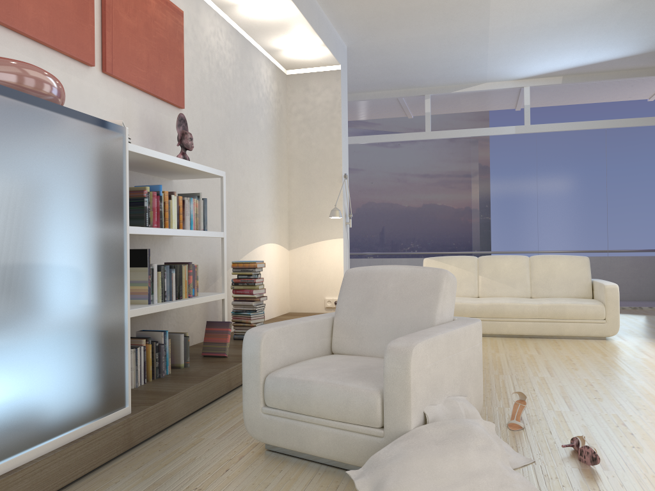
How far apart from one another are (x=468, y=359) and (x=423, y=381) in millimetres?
499

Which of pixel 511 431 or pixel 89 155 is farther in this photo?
pixel 511 431

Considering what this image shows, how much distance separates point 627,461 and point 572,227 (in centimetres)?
682

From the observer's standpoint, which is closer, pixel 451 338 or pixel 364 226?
pixel 451 338

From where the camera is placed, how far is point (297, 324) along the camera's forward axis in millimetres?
2913

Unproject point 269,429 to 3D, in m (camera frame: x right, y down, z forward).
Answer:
(-0.27, 0.86, 2.65)

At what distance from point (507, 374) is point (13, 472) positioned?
3.32 m

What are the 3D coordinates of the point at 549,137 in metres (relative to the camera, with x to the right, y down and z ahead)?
(3.45, -1.69, 8.83)

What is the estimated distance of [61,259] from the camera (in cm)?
232

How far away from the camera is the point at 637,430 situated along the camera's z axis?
2911mm

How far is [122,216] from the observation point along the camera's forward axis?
2.72 metres

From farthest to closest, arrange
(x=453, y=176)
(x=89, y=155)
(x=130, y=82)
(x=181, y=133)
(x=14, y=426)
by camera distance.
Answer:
1. (x=453, y=176)
2. (x=181, y=133)
3. (x=130, y=82)
4. (x=89, y=155)
5. (x=14, y=426)

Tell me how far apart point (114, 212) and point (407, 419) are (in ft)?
5.31

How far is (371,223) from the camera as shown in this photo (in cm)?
1447

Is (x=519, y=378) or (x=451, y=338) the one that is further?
(x=519, y=378)

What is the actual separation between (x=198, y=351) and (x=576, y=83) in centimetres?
731

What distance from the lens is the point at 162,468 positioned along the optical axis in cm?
248

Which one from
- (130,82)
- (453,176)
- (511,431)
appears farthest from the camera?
(453,176)

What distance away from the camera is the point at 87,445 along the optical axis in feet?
7.91

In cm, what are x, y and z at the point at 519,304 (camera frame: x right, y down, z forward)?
(200, 62, 593)

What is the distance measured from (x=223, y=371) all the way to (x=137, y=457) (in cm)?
111

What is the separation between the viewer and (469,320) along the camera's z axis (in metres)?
2.88

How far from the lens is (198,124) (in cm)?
491
